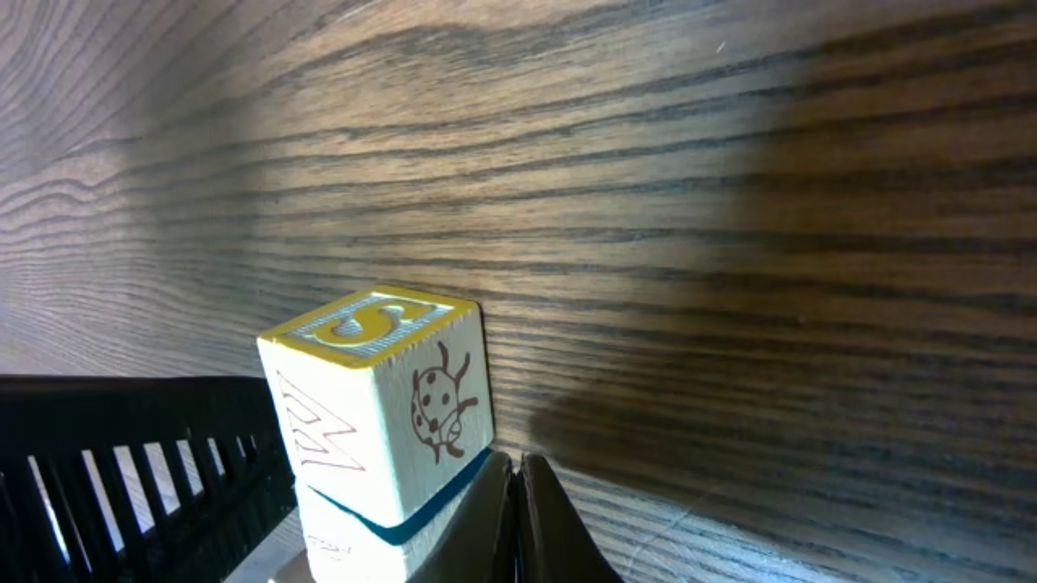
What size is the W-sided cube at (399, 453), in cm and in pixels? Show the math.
Actual span ≈ 5.0 cm
Edges: (360, 292), (422, 548)
Span in pixels = √((422 - 360)² + (548 - 292)²) = 263 px
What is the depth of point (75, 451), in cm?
8.4
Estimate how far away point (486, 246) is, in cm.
9.4
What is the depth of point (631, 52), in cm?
6.9
